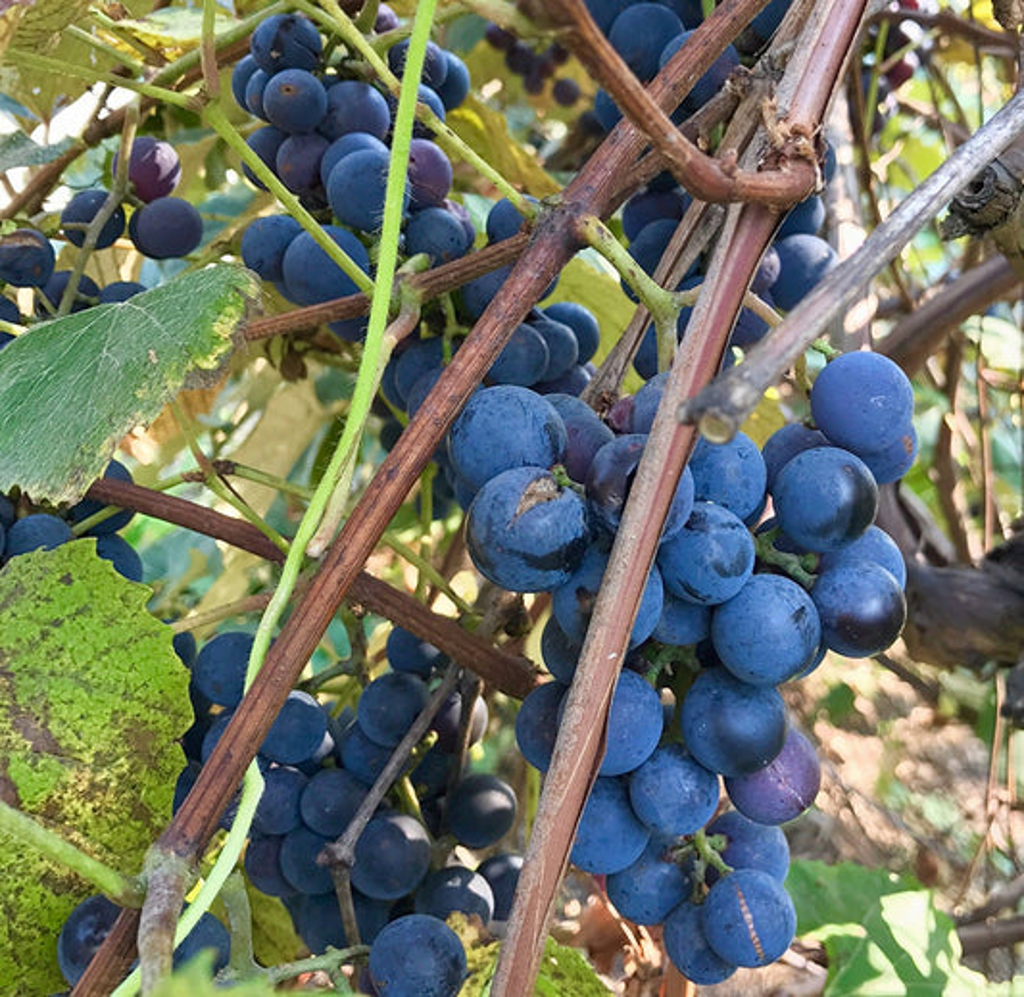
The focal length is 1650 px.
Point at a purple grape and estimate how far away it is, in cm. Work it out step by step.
Position in the image: (779, 784)
Edges: (742, 813), (815, 753)
Size in the image = sqrt((815 - 742)**2 + (813 - 753)**2) = 94 px
Real size ~ 1.5 cm
Distance from the camera = focal length * real size / size in the image = 1650 * 1.5 / 94 = 26.3 cm
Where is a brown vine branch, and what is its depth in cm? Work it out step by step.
Position in the image: (360, 594)
Edges: (102, 479), (536, 679)
Size in the image = sqrt((536 - 102)**2 + (679 - 479)**2) = 478 px
Real size ~ 8.7 cm
Distance from the camera = focal length * real size / size in the image = 1650 * 8.7 / 478 = 30.0 cm
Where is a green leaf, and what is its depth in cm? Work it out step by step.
Position in the image: (880, 934)
Edges: (788, 876), (1003, 992)
Size in the image = sqrt((1003 - 788)**2 + (992 - 876)**2) = 244 px
Real size ~ 5.6 cm
Distance from the camera = focal length * real size / size in the image = 1650 * 5.6 / 244 = 37.9 cm
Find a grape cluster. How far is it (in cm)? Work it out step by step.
Position in the image: (696, 631)
Edges: (661, 377), (707, 982)
Size in the image = sqrt((707 - 661)**2 + (982 - 377)**2) = 607 px
Real size ~ 9.3 cm
Distance from the camera = focal length * real size / size in the image = 1650 * 9.3 / 607 = 25.3 cm
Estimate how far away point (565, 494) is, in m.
0.240
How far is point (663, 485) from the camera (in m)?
0.224
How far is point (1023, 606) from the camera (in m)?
0.410
